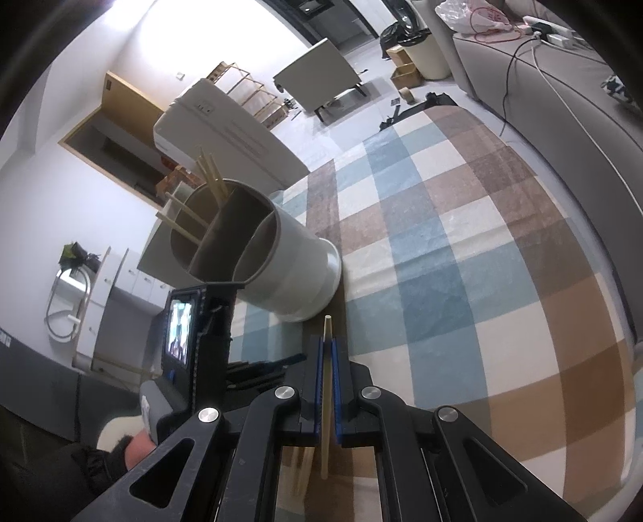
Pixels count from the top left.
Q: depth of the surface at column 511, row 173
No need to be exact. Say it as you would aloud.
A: twenty centimetres
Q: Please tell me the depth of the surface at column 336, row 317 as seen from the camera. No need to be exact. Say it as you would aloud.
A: twenty-seven centimetres
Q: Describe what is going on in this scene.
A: A black gripper reaches over a table with a checked cloth in a living space, holding a thin wooden stick between its jaws. A pale cup with more sticks lies tilted in view nearby, and a person's hand is beside a device with a lit screen. A grey sofa and white furniture are in the background.
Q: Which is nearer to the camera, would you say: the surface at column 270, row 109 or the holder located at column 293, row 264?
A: the holder located at column 293, row 264
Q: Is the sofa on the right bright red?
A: No, it's grey.
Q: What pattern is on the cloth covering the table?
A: It has a check pattern in blue, brown and white.
